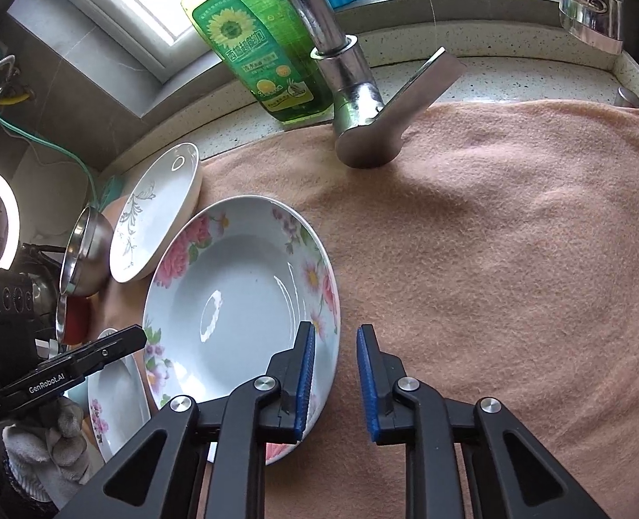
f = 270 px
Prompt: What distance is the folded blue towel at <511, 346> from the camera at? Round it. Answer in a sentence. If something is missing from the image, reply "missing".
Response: missing

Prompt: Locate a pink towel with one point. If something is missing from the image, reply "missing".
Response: <508, 256>

